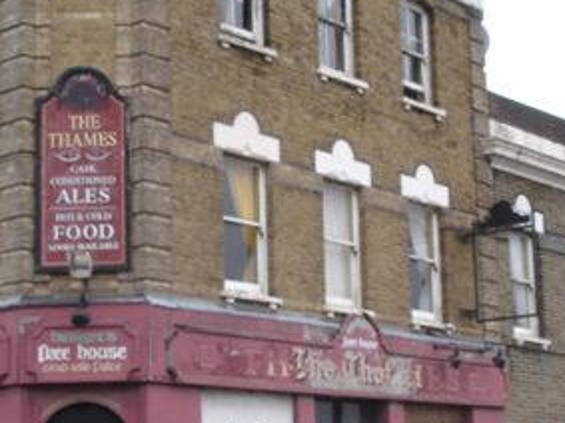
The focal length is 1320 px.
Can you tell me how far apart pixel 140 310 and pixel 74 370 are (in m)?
1.05

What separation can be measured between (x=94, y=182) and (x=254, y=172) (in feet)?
9.24

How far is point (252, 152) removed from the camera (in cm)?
1783

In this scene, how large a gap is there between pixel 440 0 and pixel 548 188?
439 centimetres

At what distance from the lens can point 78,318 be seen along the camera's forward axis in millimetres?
15410

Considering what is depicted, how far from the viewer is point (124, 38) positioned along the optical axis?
16.5m

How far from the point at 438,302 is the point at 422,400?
1.80m

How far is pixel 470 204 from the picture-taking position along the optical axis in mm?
22024

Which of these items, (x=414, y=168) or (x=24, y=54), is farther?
(x=414, y=168)

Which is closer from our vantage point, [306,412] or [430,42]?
[306,412]

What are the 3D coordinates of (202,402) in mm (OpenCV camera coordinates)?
(-995, 2378, 16413)

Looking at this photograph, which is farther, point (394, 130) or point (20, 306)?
point (394, 130)

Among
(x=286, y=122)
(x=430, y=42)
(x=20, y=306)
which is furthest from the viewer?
(x=430, y=42)

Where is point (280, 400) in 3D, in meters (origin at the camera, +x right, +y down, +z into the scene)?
(-0.03, 2.52, 17.65)

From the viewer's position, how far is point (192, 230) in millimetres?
16683

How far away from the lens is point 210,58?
17.5 meters

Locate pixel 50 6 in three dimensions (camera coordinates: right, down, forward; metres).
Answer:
(-2.91, -2.58, 16.62)

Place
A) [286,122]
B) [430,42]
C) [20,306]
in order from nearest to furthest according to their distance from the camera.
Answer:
[20,306]
[286,122]
[430,42]

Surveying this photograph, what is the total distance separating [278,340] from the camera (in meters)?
17.5

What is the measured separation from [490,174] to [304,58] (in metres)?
4.93

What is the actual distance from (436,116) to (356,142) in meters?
2.37

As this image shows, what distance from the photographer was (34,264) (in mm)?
15875

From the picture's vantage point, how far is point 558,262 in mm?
24446
